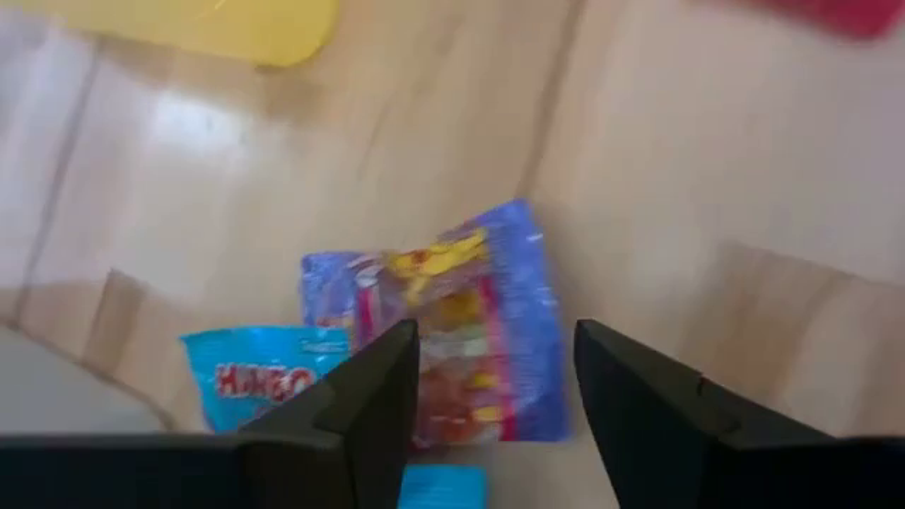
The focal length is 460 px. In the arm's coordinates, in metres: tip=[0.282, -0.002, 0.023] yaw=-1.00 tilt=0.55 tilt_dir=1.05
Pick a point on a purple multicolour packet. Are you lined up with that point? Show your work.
Purple multicolour packet: at (453, 318)
Where the gripper would land: (514, 335)
Error right in the picture ≈ -0.018 m
Error up in the picture ≈ 0.005 m
Picture right, in the arm's axes = (cos(yaw), sin(yaw)) = (cos(-1.00), sin(-1.00)) = (0.540, -0.841)
Picture up, in the arm's axes = (-sin(yaw), cos(yaw)) = (0.841, 0.540)
Move = error right * picture right + error up * picture up = -0.018 * (0.540, -0.841) + 0.005 * (0.841, 0.540) = (-0.006, 0.018) m
Goal = tip + move = (0.282, -0.002) + (-0.006, 0.018) = (0.276, 0.016) m
Length of the move = sqrt((-0.006)^2 + 0.018^2) = 0.019 m
Lined up (within 0.02 m)? 0.019 < 0.02, so yes
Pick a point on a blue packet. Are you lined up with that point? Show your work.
Blue packet: at (255, 382)
Where the gripper would land: (514, 335)
Error right in the picture ≈ -0.085 m
Error up in the picture ≈ -0.016 m
Picture right, in the arm's axes = (cos(yaw), sin(yaw)) = (cos(-1.00), sin(-1.00)) = (0.540, -0.841)
Picture up, in the arm's axes = (-sin(yaw), cos(yaw)) = (0.841, 0.540)
Move = error right * picture right + error up * picture up = -0.085 * (0.540, -0.841) + (-0.016) * (0.841, 0.540) = (-0.059, 0.063) m
Goal = tip + move = (0.282, -0.002) + (-0.059, 0.063) = (0.223, 0.061) m
Length of the move = sqrt((-0.059)^2 + 0.063^2) = 0.086 m
Lined up (within 0.02 m)? 0.086 >= 0.02, so no
